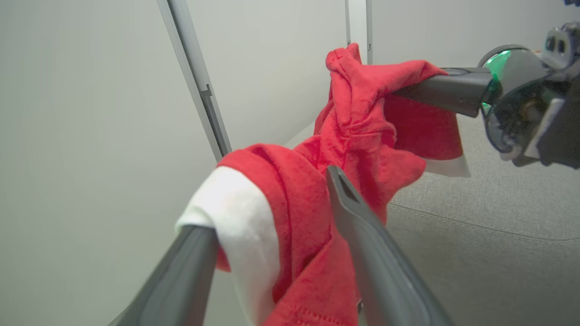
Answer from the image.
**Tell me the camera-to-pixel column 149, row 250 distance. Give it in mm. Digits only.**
572

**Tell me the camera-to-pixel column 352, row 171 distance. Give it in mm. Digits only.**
121

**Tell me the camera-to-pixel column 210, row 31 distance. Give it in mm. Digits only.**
636

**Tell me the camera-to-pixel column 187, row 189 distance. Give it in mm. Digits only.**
647

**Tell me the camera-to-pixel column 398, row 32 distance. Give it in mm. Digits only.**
1185

